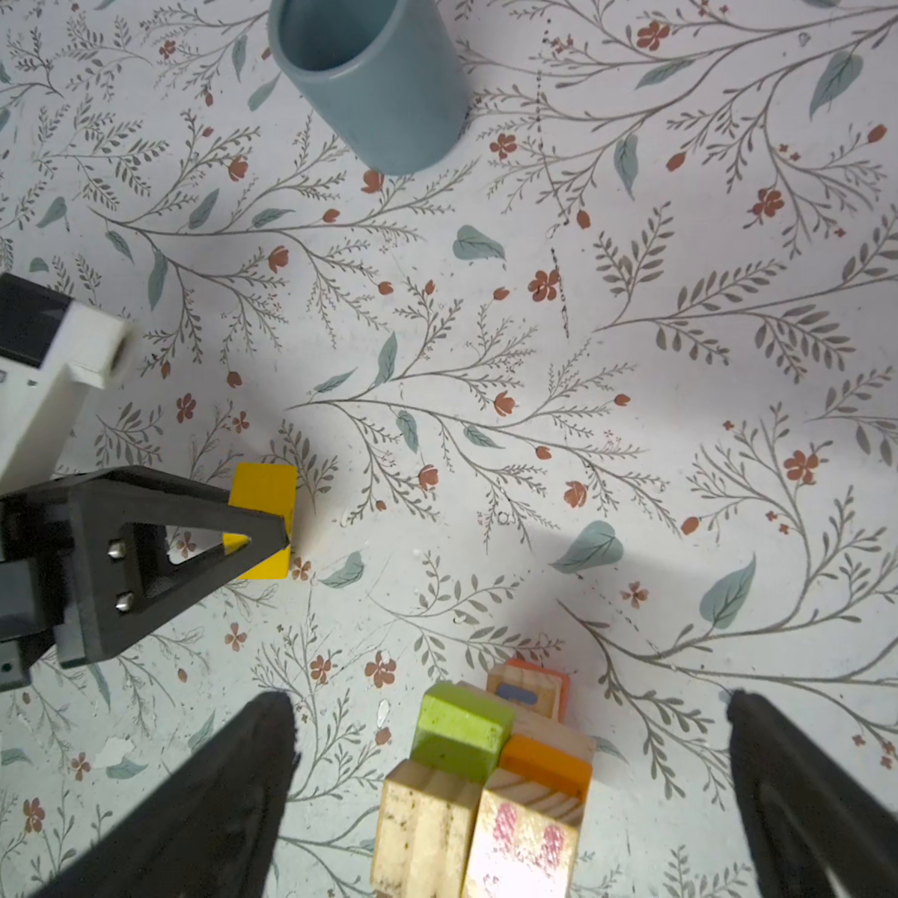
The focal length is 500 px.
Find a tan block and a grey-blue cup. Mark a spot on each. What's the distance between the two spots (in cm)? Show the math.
Tan block: at (429, 799), depth ≈ 15.1 cm
Grey-blue cup: at (364, 54), depth ≈ 21.4 cm
Difference in the image plane ≈ 25.8 cm
Depth difference = 21.4 − 15.1 = 6.3 cm
Straight-line distance = √(difference in the image plane² + depth difference²) = √(25.8² + 6.3²) = 26.6 cm
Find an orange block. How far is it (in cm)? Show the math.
Location: (529, 759)
Edge pixels: (504, 748), (589, 783)
Span in pixels = √((589 − 504)² + (783 − 748)²) = 92 px
Physical span ≈ 2.8 cm
Depth = focal length × physical span / span in pixels = 500 × 2.8 / 92 = 15.2 cm
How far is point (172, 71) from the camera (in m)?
0.36
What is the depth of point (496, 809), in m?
0.15
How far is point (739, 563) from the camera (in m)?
0.21
